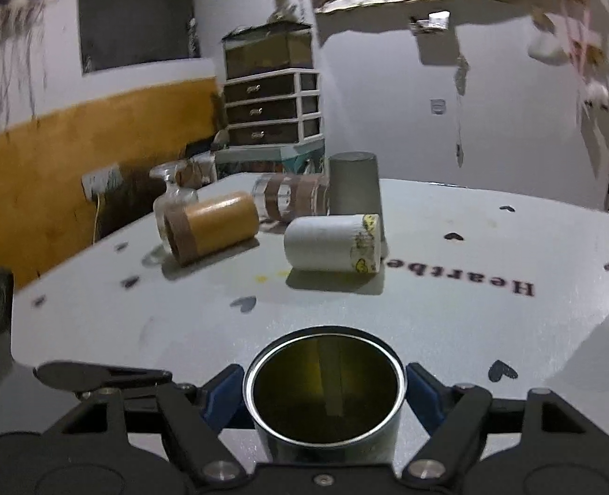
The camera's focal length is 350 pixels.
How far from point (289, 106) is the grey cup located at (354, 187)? It comes to 846 millimeters.
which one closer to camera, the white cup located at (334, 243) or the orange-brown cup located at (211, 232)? The closer one is the white cup.
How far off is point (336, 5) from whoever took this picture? It's 1033 millimeters away.
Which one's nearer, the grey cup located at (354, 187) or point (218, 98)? The grey cup located at (354, 187).
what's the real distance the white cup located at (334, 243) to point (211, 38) Looks like 1479 millimeters.
